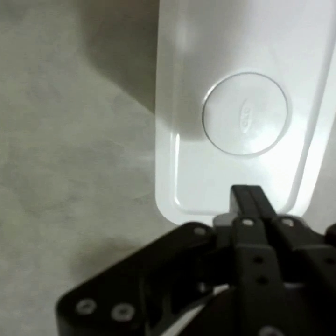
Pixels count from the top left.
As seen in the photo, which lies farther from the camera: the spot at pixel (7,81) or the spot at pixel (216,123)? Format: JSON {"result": "spot at pixel (7,81)"}
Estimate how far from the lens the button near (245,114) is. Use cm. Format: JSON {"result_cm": 19.8}
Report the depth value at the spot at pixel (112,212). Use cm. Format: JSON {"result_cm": 43.6}
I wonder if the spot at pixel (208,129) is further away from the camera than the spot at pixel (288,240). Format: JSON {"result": true}
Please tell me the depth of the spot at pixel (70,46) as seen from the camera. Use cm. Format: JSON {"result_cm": 34.3}
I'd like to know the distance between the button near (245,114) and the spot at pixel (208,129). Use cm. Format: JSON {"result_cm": 2.3}
